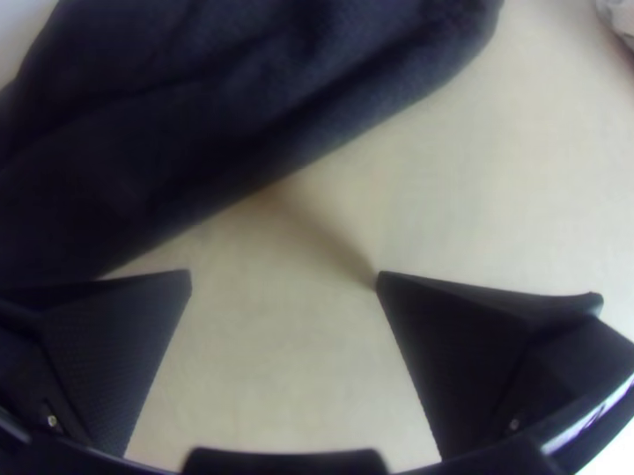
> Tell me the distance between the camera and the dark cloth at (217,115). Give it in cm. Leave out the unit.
12.1
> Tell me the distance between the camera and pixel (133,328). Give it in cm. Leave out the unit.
6.8
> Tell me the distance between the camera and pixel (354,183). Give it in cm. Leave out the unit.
12.3
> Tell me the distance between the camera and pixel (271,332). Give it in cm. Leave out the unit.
12.1
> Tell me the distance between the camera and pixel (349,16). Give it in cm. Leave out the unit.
11.3
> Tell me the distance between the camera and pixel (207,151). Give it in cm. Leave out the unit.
12.3
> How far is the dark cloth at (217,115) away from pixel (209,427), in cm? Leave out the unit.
14.8
